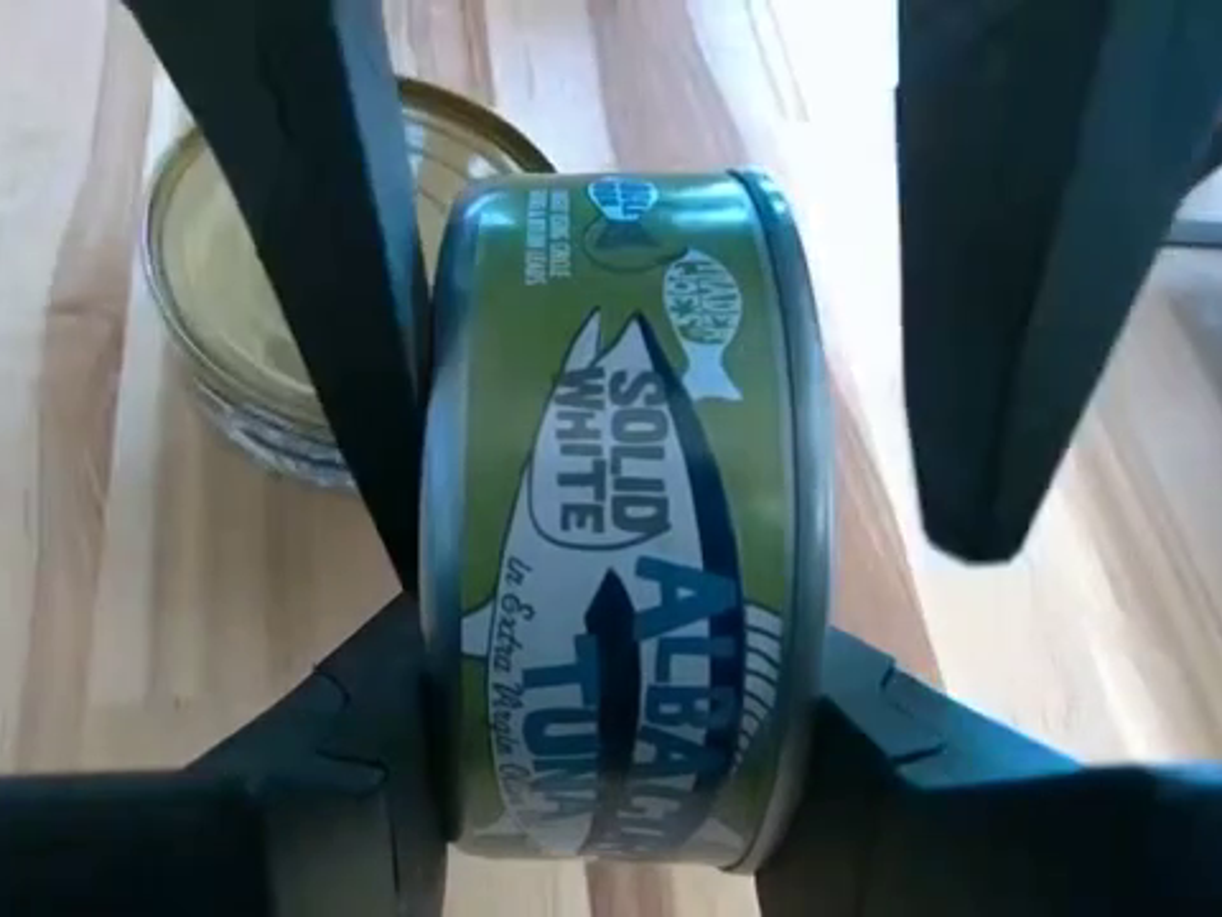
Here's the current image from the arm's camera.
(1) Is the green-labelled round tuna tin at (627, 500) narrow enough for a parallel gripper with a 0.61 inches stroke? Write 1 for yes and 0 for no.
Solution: 0
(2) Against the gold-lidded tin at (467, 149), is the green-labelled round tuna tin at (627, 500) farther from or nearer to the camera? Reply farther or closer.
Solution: closer
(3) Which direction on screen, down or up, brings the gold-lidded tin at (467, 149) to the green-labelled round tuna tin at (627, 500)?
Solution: down
